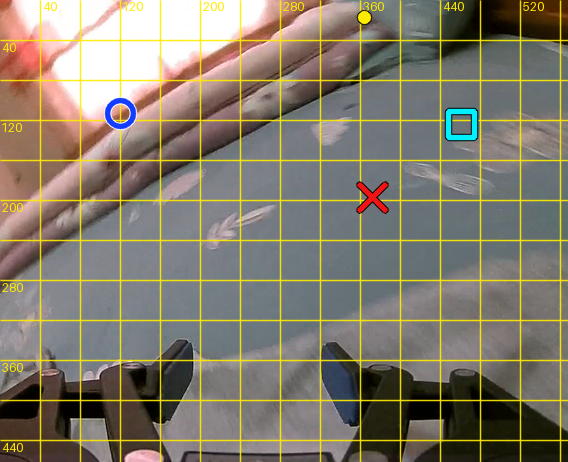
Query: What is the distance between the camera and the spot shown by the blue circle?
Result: 2.278 meters
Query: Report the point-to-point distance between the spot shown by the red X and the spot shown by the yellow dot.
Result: 0.679 meters
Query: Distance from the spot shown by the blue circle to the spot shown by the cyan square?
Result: 2.349 meters
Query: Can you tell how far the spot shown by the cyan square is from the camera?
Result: 0.443 meters
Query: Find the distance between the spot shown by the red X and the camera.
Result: 0.404 meters
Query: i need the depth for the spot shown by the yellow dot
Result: 0.841 meters
